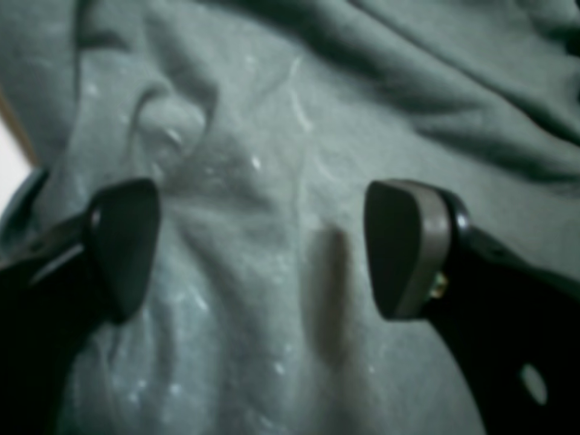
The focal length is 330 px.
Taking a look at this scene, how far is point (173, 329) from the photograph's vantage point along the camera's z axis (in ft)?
0.331

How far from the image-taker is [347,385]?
0.137 meters

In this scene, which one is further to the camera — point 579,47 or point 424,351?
point 579,47

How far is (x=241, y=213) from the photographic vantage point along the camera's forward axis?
0.369 feet

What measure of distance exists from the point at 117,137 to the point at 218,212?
0.132 ft

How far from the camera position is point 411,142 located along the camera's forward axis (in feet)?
0.478

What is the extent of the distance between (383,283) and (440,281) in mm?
15

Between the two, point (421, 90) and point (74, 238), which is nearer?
point (74, 238)

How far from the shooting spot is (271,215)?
11.2cm

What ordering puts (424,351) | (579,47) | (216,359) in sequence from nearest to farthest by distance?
(216,359) < (424,351) < (579,47)

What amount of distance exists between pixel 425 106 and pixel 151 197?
0.117m

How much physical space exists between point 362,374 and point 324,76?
123 mm

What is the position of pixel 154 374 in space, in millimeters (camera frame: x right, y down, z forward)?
(-42, 48, 97)

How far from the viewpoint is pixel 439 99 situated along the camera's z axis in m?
0.142

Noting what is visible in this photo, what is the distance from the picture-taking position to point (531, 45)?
19.9cm

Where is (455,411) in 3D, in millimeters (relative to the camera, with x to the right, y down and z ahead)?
(75, 89, 154)

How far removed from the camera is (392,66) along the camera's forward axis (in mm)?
135

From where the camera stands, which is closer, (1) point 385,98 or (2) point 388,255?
(2) point 388,255

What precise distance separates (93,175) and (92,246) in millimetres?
38

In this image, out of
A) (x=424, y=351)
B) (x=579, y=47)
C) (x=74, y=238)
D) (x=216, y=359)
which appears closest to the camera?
(x=74, y=238)

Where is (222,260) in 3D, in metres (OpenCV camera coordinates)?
(-0.023, 0.014, 0.108)

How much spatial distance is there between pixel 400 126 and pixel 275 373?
11.1 cm

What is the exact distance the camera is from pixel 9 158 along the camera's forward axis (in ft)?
0.324
